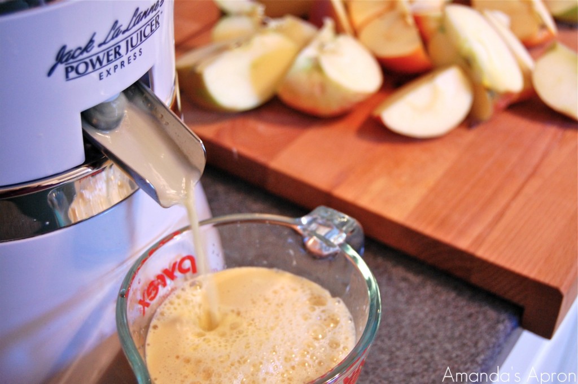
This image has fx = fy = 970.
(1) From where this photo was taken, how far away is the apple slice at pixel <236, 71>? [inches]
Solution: 23.5 in.
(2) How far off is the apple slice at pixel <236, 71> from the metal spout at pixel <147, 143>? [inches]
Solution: 9.1 in.
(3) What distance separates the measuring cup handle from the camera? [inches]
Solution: 17.0 in.
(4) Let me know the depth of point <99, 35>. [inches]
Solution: 13.2 in.
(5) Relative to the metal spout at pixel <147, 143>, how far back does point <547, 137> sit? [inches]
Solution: 7.8 in.
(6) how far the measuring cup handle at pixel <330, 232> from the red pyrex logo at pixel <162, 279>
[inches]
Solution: 3.0 in.
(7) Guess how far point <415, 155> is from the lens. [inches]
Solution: 21.9 in.
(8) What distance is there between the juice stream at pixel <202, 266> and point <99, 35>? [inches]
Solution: 4.6 in.
